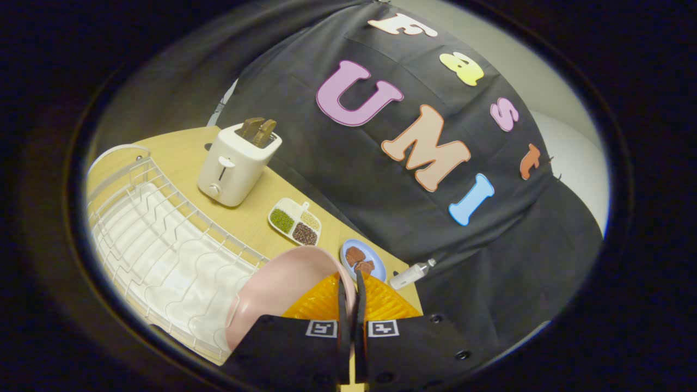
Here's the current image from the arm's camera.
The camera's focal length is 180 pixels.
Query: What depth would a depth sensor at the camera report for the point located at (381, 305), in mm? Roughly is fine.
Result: 82 millimeters
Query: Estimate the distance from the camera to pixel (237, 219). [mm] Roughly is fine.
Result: 361 millimeters
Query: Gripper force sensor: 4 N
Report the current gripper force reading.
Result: 4 N
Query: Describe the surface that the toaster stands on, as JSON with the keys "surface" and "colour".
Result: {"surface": "tabletop", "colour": "light wood or yellowish"}
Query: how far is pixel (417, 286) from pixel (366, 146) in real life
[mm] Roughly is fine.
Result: 954 millimeters
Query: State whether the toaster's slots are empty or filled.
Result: Filled, with brown slices sticking out
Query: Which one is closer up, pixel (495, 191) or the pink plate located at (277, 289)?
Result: the pink plate located at (277, 289)
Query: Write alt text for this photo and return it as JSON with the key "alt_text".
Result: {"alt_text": "Fisheye view from a gripper over a table with a white toaster, a dish rack, a pink round dish and small dishes of food, in front of a black cloth with colourful letters."}
